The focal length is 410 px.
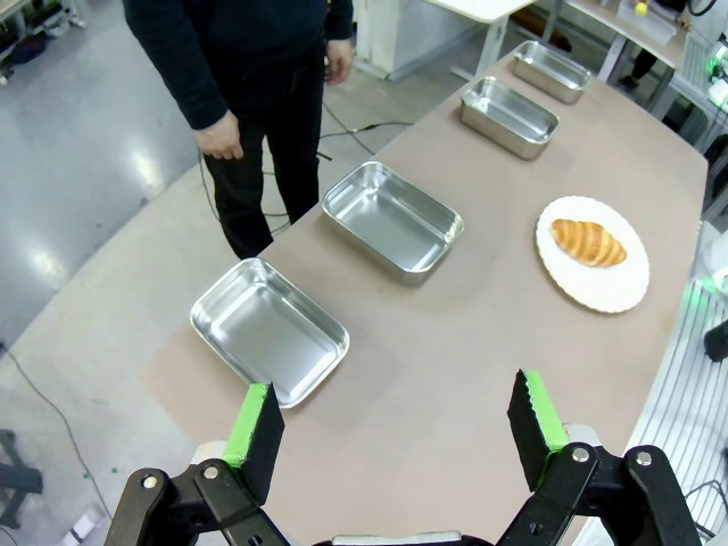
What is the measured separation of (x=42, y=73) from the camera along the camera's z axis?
2352 mm

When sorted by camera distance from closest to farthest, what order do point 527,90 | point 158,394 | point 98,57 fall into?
point 158,394, point 527,90, point 98,57

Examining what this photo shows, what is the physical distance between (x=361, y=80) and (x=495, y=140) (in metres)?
1.711

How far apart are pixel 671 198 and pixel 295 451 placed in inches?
34.38

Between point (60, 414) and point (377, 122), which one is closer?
point (60, 414)

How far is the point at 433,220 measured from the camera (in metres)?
0.609

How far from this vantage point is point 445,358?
53.4 centimetres

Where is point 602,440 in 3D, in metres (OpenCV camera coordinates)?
(0.333, 0.226, 0.481)

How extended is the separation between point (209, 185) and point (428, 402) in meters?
1.635

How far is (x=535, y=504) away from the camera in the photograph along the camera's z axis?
2.92 inches

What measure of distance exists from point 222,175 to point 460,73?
5.767 ft

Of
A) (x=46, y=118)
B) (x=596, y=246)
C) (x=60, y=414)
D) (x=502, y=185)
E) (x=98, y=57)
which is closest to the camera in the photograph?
(x=596, y=246)

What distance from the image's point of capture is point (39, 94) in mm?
2210

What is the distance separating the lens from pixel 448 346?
1.779ft

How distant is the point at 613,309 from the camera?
0.560 m

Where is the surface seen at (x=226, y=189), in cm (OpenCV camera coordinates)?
(-38.2, -24.9, 108.7)

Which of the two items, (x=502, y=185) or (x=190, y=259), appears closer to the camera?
(x=502, y=185)

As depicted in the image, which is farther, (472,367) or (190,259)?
(190,259)

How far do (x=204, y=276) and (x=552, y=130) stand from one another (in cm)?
136.9

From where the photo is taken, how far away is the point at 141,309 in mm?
1510

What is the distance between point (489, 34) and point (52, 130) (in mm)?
2593

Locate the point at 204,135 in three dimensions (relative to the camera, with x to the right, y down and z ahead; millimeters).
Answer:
(-323, -289, 757)

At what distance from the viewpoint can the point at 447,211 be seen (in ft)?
1.920
